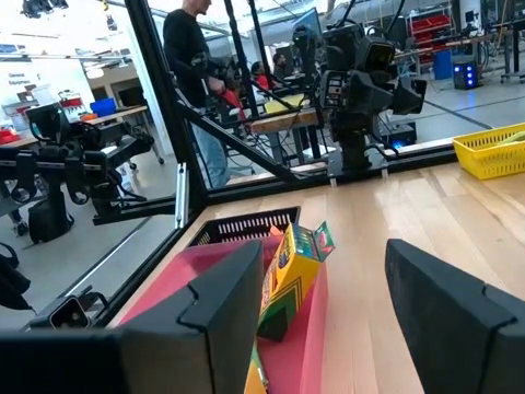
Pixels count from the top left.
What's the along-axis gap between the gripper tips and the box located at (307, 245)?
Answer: 20.9 centimetres.
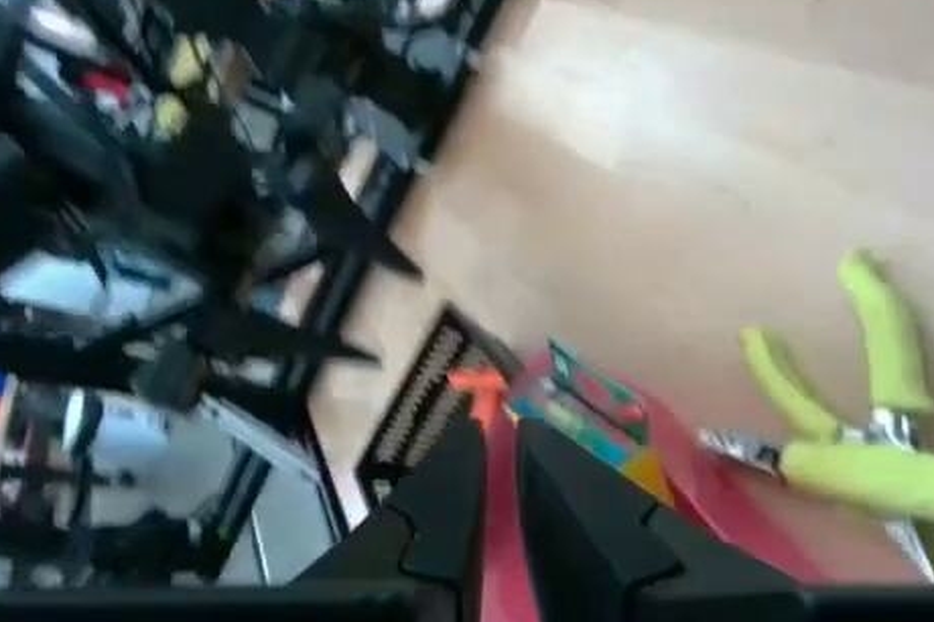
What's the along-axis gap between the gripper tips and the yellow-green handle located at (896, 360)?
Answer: 13.1 centimetres.
